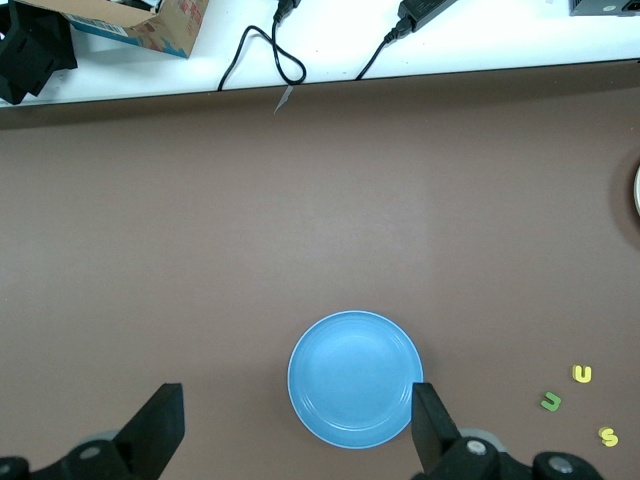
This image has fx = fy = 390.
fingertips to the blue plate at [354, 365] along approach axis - 40.9 centimetres
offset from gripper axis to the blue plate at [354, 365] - 5.7 centimetres right, 15.7 centimetres down
